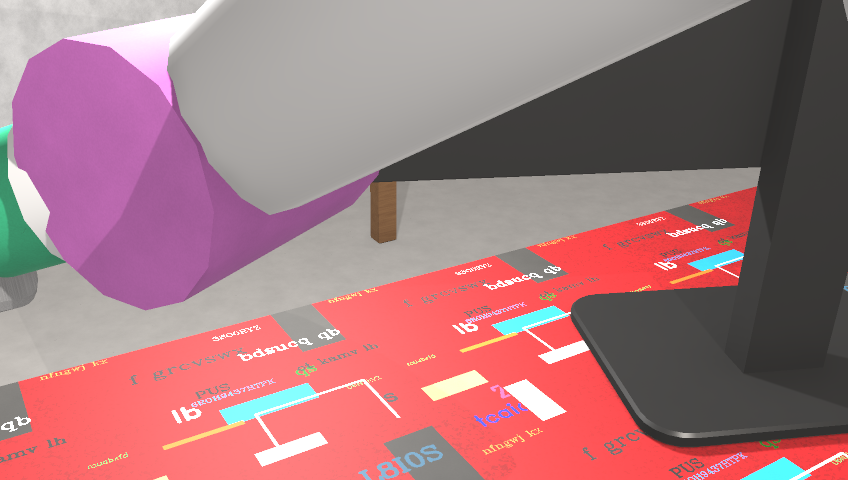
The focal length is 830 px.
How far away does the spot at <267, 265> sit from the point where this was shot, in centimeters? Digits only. 212.7
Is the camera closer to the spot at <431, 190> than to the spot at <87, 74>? No
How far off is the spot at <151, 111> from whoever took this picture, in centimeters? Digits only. 27.9
